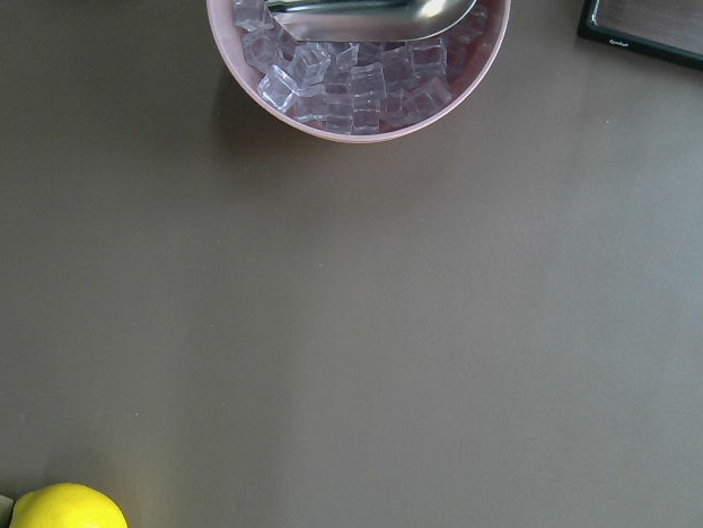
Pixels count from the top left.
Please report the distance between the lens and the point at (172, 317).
approx. 43.4 cm
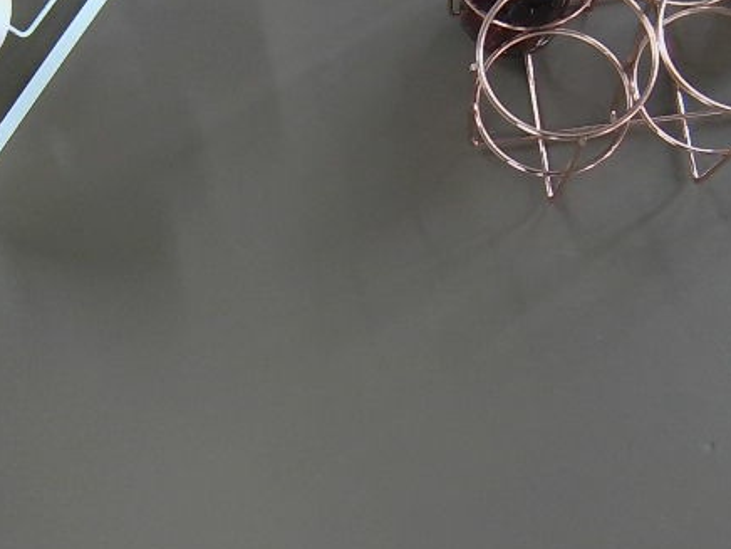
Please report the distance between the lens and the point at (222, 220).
approx. 49.5 cm
